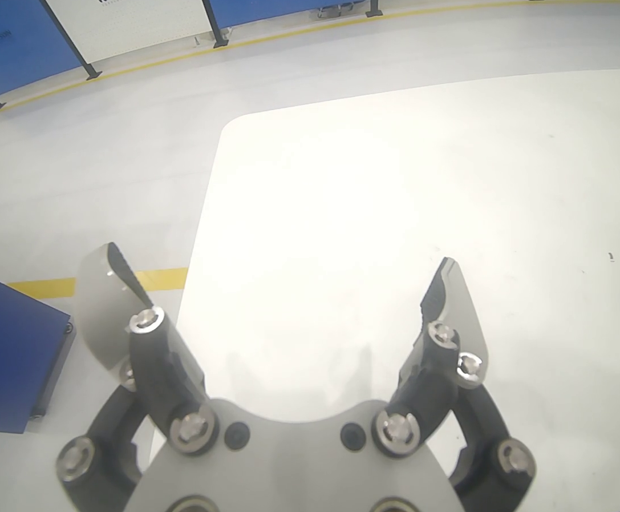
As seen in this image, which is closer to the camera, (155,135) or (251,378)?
(251,378)

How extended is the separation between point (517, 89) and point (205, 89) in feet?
7.580

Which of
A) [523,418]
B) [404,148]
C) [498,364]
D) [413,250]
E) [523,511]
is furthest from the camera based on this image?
[404,148]

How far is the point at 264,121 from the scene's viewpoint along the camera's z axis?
0.509 meters

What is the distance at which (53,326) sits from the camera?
985mm

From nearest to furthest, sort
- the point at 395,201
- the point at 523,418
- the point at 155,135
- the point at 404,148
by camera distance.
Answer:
the point at 523,418 < the point at 395,201 < the point at 404,148 < the point at 155,135

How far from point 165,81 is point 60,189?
1.387 metres

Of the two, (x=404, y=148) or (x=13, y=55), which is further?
(x=13, y=55)

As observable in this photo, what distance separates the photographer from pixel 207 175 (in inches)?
59.63

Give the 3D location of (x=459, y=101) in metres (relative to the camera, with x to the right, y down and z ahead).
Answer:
(0.259, -0.267, 0.463)

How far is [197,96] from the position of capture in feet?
6.831

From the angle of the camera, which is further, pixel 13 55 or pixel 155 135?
pixel 13 55

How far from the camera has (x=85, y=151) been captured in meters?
1.896

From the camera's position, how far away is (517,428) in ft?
0.719

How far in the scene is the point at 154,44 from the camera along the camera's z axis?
264.4 cm

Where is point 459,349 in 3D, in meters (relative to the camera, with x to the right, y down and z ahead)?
(0.043, 0.027, 0.081)

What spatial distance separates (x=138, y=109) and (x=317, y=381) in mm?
2701

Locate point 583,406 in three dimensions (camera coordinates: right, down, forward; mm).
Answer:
(228, 126, 219)

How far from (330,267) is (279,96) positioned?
1.950m

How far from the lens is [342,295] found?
30.1cm

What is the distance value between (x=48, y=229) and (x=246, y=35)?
2564 mm

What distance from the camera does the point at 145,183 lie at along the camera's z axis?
1.560 metres

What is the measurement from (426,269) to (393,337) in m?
0.086
